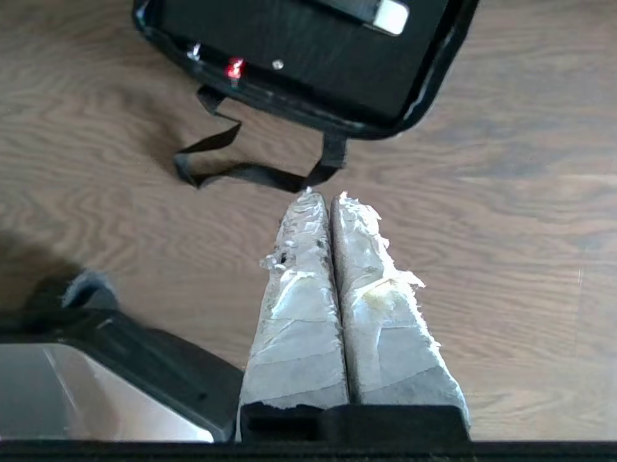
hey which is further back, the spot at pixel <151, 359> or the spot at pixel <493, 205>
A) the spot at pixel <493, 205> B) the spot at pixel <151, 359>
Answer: A
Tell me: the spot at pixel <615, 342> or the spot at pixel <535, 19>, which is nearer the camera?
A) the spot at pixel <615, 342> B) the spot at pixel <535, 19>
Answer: B
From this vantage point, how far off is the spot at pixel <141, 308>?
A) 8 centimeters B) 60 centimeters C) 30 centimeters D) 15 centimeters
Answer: B
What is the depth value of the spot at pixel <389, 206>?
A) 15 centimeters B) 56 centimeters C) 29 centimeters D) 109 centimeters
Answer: B
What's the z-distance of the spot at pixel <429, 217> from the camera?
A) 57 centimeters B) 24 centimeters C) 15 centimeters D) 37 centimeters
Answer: A
